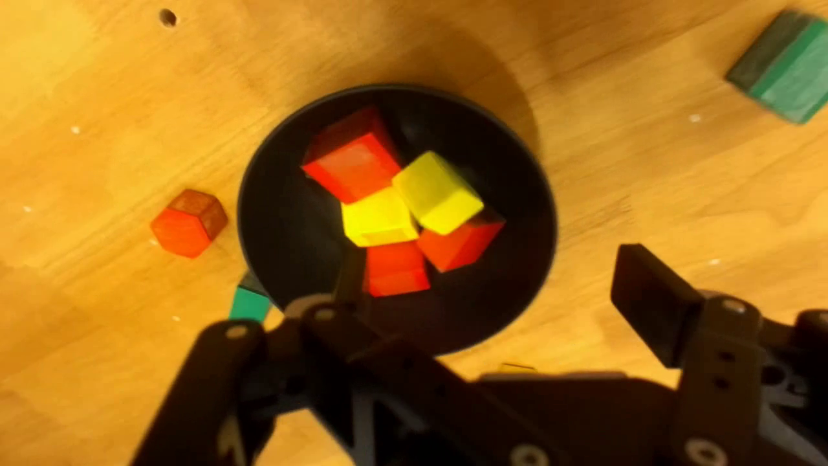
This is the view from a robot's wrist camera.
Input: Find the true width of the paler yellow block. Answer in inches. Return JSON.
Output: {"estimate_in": 1.3}
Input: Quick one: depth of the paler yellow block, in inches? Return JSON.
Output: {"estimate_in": 10.0}
